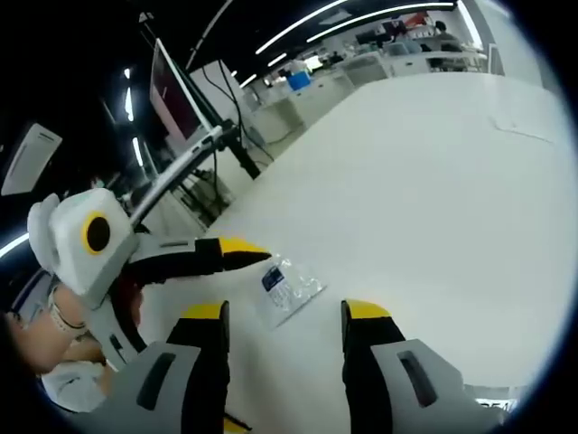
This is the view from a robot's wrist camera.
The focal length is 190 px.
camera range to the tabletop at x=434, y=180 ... 14.8 centimetres
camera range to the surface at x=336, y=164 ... 26.9 centimetres
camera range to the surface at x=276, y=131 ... 323.3 centimetres
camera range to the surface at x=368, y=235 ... 15.5 centimetres
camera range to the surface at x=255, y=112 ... 304.7 centimetres
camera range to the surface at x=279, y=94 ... 256.1 centimetres
